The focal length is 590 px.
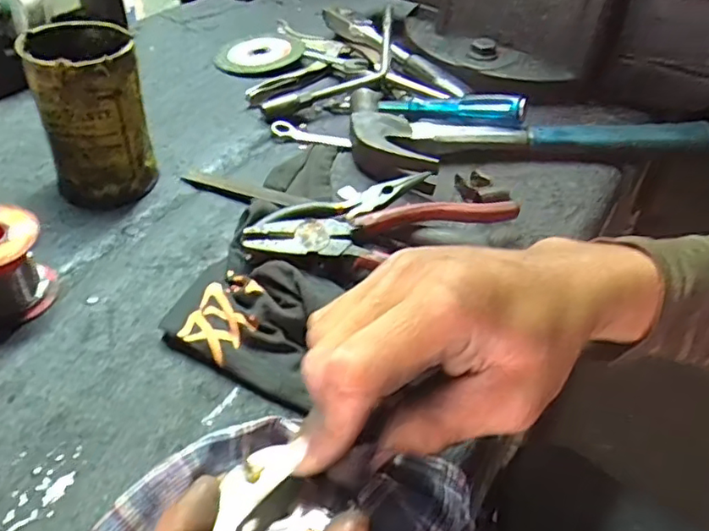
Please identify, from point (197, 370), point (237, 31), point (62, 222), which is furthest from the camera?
point (237, 31)

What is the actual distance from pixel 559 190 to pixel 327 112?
0.242 meters

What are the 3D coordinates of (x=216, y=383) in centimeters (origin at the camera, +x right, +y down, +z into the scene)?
(-8.2, 7.0, 35.3)

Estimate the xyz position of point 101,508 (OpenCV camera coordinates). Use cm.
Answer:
(-12.6, 12.1, 29.6)

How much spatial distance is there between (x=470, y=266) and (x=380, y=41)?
53.4 centimetres

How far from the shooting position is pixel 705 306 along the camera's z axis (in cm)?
28.5

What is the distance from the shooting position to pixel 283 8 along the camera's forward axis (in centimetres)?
81.1

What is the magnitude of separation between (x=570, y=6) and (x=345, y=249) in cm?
36.1

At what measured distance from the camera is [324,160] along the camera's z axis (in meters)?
0.528

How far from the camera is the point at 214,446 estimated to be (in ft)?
0.980

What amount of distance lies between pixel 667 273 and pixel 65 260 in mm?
372

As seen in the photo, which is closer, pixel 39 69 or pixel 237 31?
pixel 39 69

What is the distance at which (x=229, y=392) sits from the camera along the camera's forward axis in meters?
0.349

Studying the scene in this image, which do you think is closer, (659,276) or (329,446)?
(329,446)

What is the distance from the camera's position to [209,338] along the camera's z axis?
1.168ft

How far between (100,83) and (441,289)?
0.306 metres

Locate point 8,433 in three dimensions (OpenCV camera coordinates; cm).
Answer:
(-18.7, 9.1, 32.0)

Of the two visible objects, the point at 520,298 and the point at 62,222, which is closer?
the point at 520,298

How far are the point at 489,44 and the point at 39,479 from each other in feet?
1.812

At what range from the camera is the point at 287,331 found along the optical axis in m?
0.367

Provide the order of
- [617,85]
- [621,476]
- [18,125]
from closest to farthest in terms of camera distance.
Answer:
[18,125]
[617,85]
[621,476]

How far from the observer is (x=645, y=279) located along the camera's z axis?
10.38 inches

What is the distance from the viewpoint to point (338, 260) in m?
0.404
